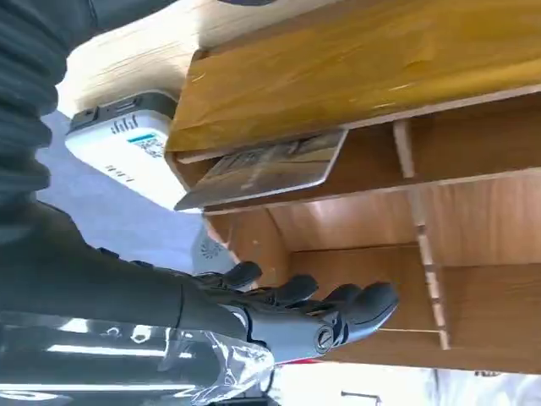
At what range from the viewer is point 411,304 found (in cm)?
20.9

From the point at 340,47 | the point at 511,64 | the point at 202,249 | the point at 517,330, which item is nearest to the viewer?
the point at 511,64

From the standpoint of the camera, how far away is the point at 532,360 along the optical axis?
0.190 meters

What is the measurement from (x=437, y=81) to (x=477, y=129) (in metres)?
0.037

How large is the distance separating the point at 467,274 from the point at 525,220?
51mm

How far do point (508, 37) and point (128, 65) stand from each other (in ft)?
0.618

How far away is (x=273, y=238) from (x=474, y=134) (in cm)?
14.4

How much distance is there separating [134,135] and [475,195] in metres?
0.201

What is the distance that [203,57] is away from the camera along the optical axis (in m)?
0.192

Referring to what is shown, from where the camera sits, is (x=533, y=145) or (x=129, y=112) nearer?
(x=533, y=145)

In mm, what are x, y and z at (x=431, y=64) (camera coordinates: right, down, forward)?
(54, -46, 118)

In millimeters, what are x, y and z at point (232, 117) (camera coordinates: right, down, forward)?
(-16, -36, 155)

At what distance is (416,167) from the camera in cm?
14.1

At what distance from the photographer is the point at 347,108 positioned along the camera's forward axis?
5.04 inches

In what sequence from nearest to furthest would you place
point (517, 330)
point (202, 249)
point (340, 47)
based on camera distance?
1. point (340, 47)
2. point (517, 330)
3. point (202, 249)

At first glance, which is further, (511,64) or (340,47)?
(340,47)

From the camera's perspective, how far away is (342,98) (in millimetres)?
130

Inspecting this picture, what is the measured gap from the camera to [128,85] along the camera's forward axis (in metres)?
0.226

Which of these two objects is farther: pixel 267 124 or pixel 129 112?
pixel 129 112

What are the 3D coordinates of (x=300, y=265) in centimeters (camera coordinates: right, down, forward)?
(2.1, 4.4, 25.7)

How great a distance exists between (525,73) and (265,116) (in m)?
0.089

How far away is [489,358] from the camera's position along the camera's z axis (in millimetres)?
200

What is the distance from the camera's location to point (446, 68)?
0.376 ft
